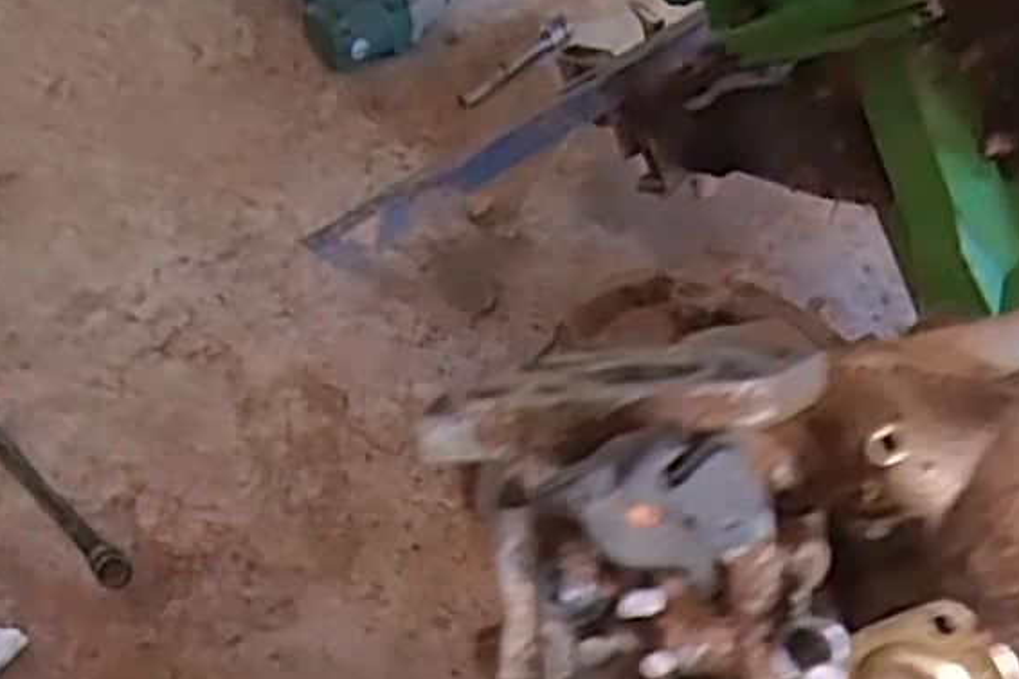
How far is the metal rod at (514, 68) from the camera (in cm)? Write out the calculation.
Endpoints: (460, 104), (572, 24)
Real span ≈ 11.8 cm
Span in the image = sqrt((572 - 460)^2 + (104 - 24)^2) = 138 px
Focal length ≈ 1140 px
Distance from the camera = focal length * real span / span in the image = 1140 * 11.8 / 138 = 97.5 cm
